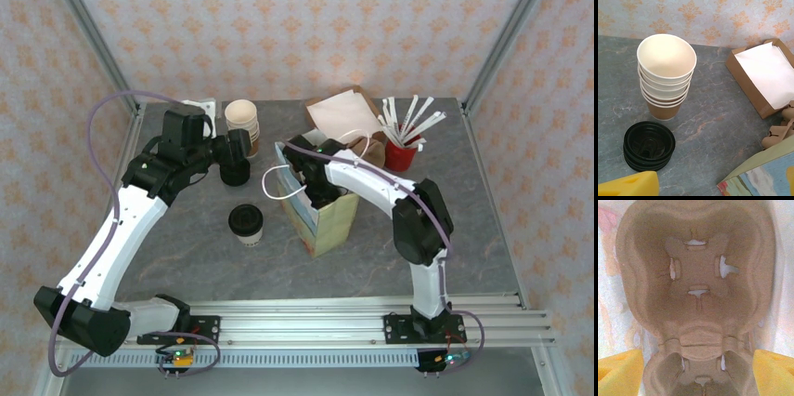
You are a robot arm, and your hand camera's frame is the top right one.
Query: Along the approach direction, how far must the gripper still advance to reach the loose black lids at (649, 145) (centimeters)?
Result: 21 cm
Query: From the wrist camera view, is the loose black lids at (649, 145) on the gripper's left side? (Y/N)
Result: Y
